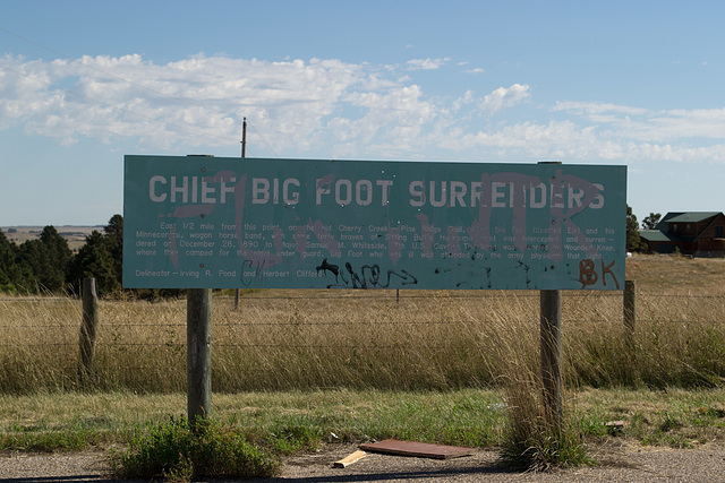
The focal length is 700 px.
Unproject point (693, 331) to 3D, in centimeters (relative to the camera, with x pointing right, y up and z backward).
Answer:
(419, -115, -884)

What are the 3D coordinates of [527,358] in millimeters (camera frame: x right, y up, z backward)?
(1372, -971, -5820)

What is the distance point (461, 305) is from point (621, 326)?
2.13 m

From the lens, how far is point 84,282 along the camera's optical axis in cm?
891

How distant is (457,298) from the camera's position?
9984mm

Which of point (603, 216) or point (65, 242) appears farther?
point (65, 242)

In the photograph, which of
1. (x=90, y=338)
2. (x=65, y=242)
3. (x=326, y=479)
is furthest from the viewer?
(x=65, y=242)

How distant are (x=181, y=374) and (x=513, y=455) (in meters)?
4.77

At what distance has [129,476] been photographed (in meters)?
4.91

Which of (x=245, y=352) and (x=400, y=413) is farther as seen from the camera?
(x=245, y=352)

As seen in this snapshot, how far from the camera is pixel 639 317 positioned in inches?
371

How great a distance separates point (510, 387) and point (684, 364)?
410 centimetres

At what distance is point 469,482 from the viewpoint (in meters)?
4.70

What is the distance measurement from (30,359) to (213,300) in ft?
63.3

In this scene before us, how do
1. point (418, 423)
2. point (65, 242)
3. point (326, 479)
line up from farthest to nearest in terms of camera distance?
point (65, 242) → point (418, 423) → point (326, 479)

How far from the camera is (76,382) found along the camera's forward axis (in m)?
8.48

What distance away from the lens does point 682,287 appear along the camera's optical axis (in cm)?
3491

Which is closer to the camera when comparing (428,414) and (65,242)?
(428,414)

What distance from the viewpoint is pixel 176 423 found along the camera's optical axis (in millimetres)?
5340

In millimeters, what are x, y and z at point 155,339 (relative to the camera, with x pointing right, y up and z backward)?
(-2657, -1267, -8984)

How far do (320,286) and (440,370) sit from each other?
143 inches

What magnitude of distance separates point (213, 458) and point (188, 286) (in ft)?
4.14

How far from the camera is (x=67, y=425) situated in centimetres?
646
